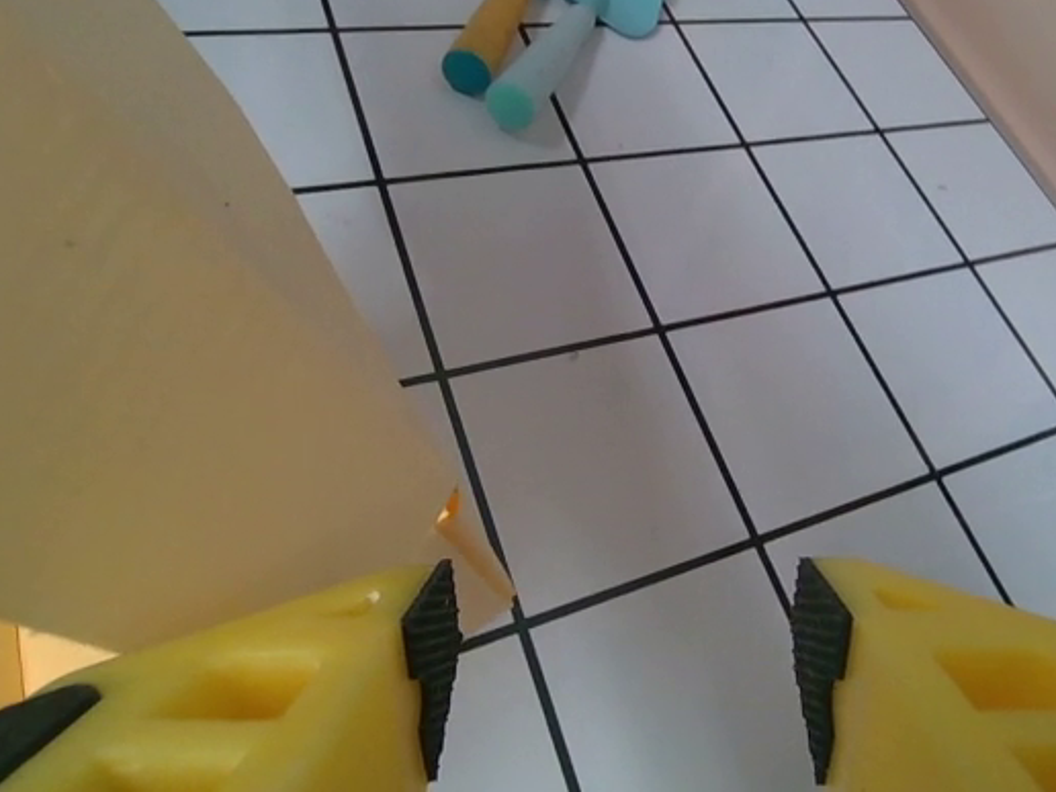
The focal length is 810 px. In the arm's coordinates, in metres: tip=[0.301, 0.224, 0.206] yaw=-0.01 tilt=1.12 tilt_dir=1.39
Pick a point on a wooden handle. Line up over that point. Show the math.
Wooden handle: pixel (475, 56)
Where the gripper would land: (418, 785)
Offset right in the image ≈ -0.015 m (measured parallel to the ground, though from here the point appears right of the landing spot)
Offset up in the image ≈ 0.300 m
Image right, in the arm's axes = (cos(yaw), sin(yaw)) = (cos(-0.01), sin(-0.01)) = (1.000, -0.010)
Image up, in the arm's axes = (-sin(yaw), cos(yaw)) = (0.010, 1.000)
Move = offset right × image right + offset up × image up = -0.015 × (1.000, -0.010) + 0.300 × (0.010, 1.000) = (-0.012, 0.300) m
New position = tip + move = (0.301, 0.224) + (-0.012, 0.300) = (0.289, 0.524) m
Distance to move = √((-0.012)² + 0.300²) = 0.300 m
Already lined up (within 0.02 m)? 0.300 ≥ 0.02, so no
